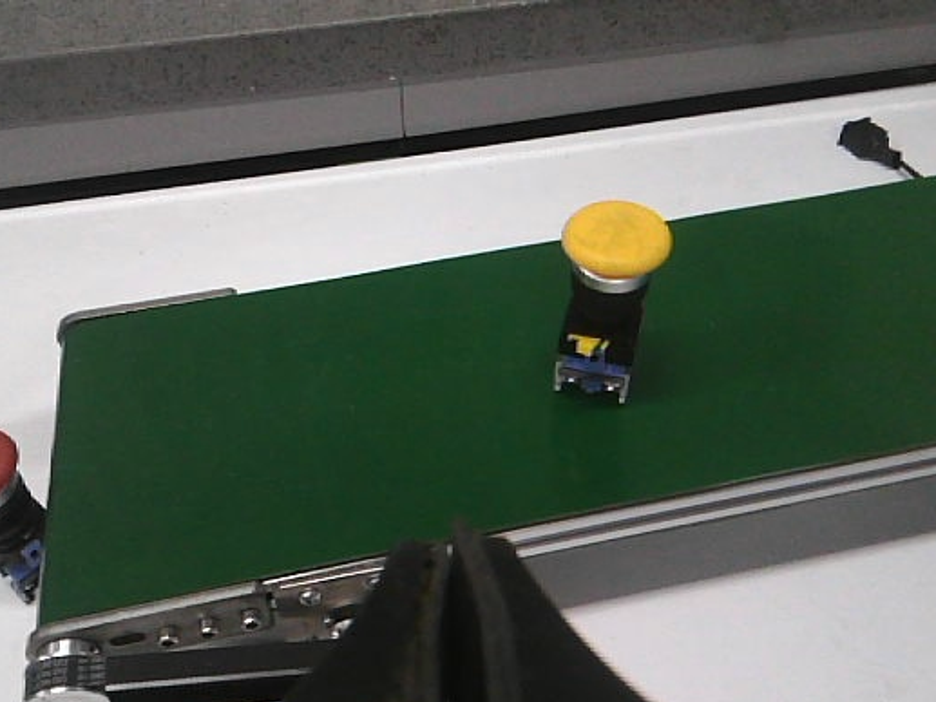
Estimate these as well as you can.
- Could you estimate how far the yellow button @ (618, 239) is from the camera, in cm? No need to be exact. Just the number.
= 31
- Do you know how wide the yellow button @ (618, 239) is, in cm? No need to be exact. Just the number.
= 4
